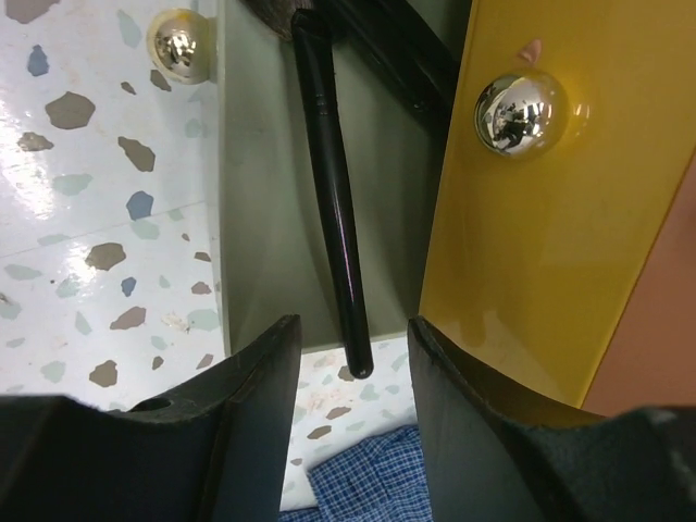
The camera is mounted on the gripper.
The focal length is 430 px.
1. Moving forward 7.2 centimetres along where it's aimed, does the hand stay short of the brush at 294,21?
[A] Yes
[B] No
A
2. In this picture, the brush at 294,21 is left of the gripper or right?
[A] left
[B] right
A
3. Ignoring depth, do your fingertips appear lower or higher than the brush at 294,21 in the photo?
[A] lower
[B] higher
A
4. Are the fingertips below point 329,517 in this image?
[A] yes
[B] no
B
